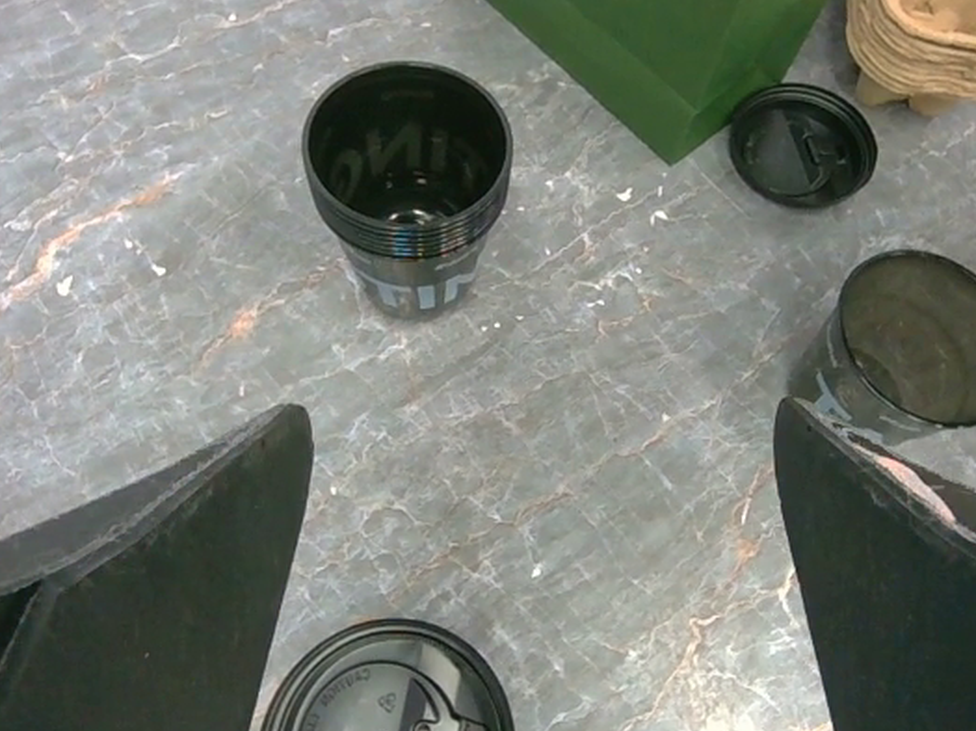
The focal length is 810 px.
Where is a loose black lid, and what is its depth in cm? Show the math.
Location: (804, 147)
Endpoints: (729, 146), (876, 146)
Size in pixels = 876 − 729 = 147 px
True size ≈ 9.2 cm
Depth = focal length × true size ÷ size in pixels = 810 × 9.2 ÷ 147 = 50.7 cm
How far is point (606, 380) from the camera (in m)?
0.435
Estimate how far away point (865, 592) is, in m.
0.106
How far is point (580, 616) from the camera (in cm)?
38.2
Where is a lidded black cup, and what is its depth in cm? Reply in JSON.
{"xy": [387, 704], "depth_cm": 30.1}
